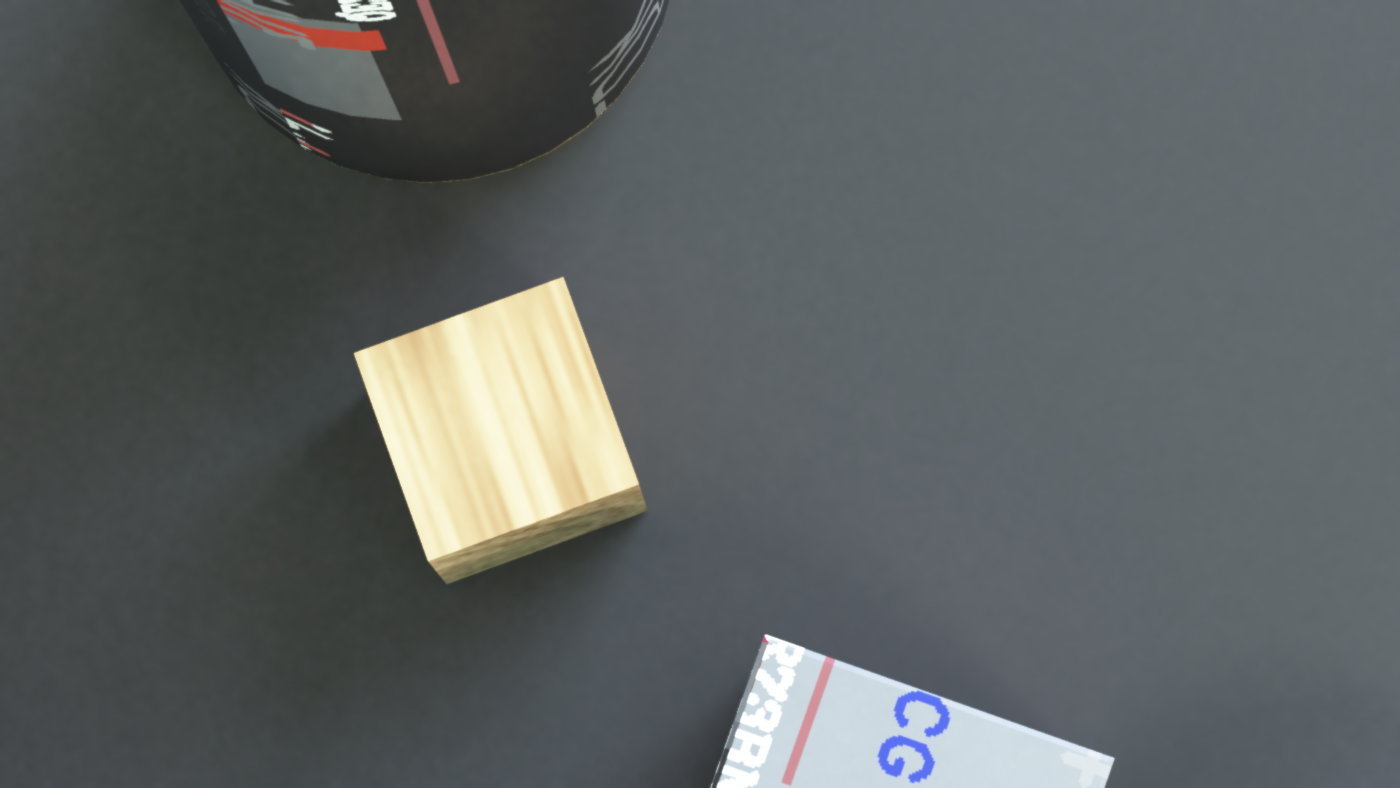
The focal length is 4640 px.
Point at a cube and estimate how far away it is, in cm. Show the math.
Pixel: (500, 431)
Edge pixels: (396, 470), (605, 393)
Apparent span = √((605 - 396)² + (470 - 393)²) = 223 px
Physical span ≈ 2.8 cm
Depth = focal length · physical span / apparent span = 4640 · 2.8 / 223 = 58.3 cm
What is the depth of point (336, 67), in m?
0.55
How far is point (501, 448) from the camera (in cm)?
58.9
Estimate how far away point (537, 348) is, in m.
0.59
